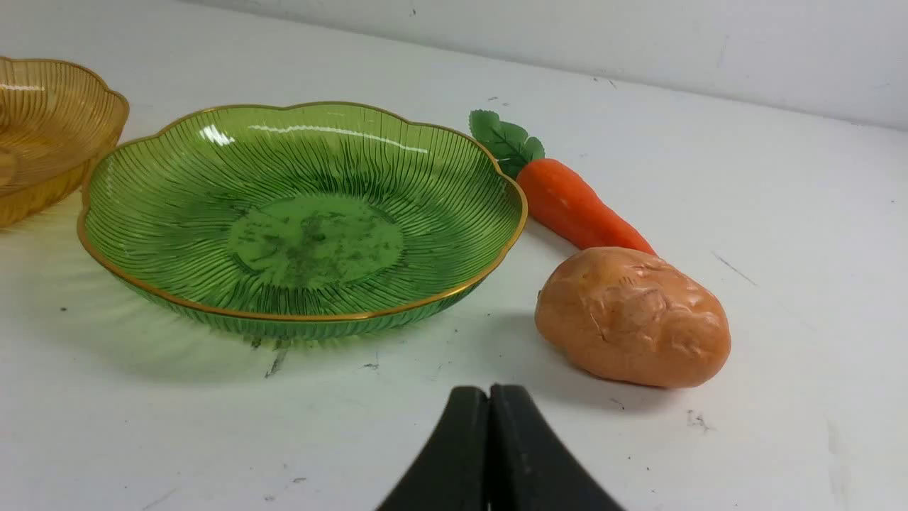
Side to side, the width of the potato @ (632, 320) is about 6.3 centimetres.
